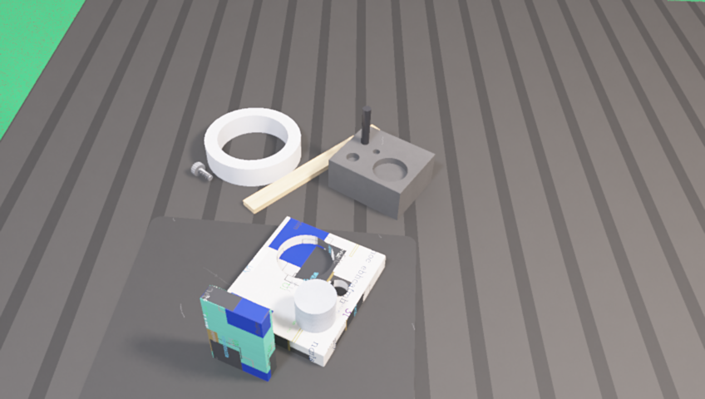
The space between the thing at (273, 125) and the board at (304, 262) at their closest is 2.6 in.
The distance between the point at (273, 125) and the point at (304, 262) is 7.7 in.
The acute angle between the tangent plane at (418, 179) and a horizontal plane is 89°.
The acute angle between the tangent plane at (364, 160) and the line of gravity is 90°.
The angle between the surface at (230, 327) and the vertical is 0°.
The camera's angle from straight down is 45°.
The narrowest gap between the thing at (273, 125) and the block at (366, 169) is 1.8 in.
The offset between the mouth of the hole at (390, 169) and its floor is 0.3 in.
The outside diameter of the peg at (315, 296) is 1.4 in.
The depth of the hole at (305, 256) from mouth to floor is 0.4 in.
